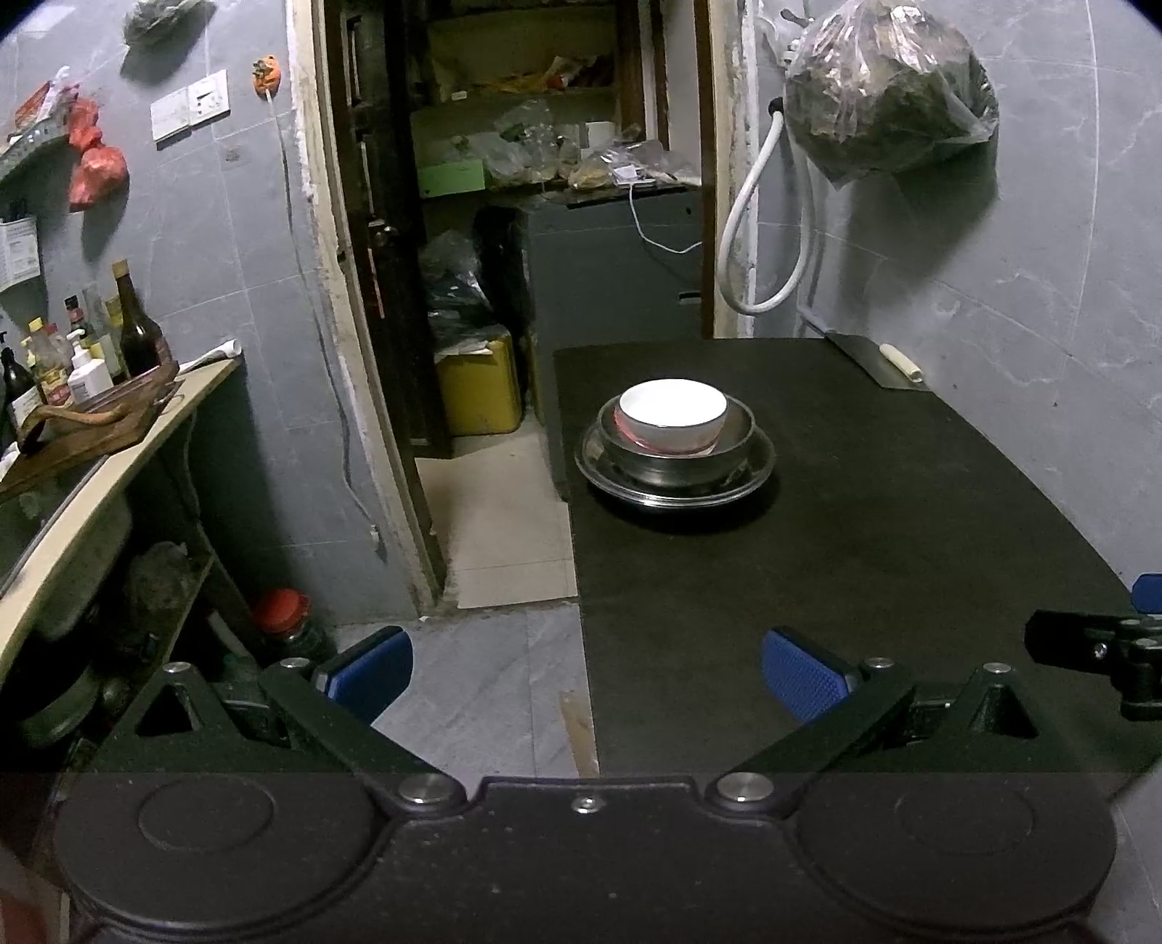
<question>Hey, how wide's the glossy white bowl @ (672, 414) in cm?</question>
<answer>8.1</answer>
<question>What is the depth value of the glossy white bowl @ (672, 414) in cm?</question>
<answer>40.1</answer>
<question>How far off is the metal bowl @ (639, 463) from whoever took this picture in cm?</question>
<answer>39.9</answer>
